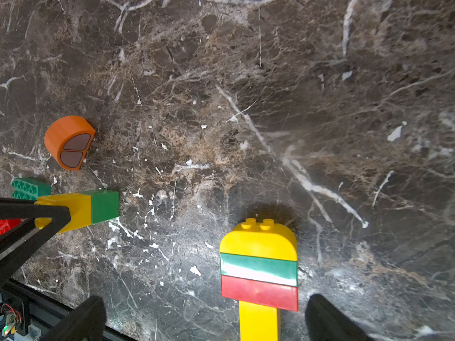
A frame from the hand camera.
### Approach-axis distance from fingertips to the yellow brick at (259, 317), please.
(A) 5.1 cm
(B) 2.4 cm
A

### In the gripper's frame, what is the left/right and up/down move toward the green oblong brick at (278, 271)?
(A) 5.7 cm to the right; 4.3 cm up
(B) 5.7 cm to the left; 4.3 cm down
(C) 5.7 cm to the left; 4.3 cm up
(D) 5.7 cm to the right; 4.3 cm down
D

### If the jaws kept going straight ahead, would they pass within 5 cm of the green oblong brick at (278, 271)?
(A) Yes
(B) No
B

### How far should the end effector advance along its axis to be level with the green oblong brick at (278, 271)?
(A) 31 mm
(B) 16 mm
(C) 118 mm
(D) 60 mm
D

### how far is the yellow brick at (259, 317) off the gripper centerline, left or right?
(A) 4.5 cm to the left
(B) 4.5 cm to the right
B

